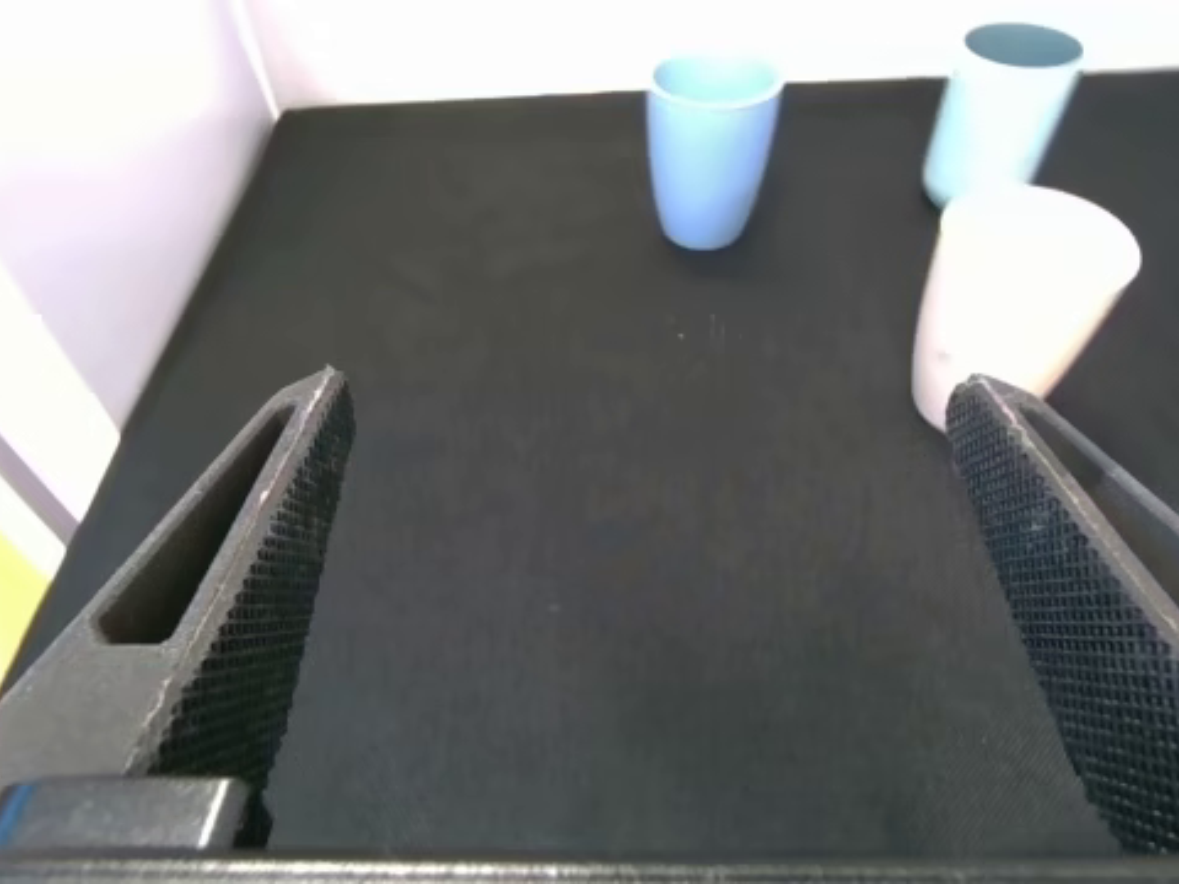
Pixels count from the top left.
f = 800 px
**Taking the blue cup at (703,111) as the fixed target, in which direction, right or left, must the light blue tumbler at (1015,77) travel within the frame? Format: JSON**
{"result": "left"}

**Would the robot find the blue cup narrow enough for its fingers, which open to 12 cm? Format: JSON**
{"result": true}

